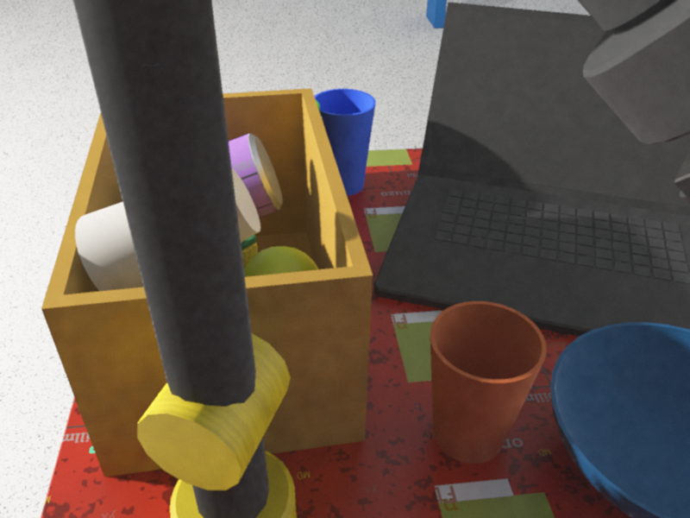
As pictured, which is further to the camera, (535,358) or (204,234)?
(535,358)

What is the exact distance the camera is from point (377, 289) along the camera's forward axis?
64.1cm

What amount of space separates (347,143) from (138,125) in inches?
20.40

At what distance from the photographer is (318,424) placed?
19.16 inches

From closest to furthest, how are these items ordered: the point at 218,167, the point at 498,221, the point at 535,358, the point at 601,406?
the point at 218,167 < the point at 535,358 < the point at 601,406 < the point at 498,221

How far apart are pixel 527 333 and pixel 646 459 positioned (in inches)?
5.62

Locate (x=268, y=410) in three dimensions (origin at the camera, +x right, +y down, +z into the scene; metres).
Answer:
(-0.044, 0.088, 0.369)

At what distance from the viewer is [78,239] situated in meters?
0.425

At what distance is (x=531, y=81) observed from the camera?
2.567 feet

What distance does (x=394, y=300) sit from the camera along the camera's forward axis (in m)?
0.643

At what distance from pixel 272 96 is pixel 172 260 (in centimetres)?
38.2

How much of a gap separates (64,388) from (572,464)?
1.227 m

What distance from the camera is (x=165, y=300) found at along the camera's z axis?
295 mm

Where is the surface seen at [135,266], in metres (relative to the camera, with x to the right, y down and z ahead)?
(-0.139, 0.005, 0.424)

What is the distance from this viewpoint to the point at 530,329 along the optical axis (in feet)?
1.523

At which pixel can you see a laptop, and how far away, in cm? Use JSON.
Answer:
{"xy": [538, 186], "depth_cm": 78.6}

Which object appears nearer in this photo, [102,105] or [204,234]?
[102,105]

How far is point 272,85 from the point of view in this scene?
2.761 meters
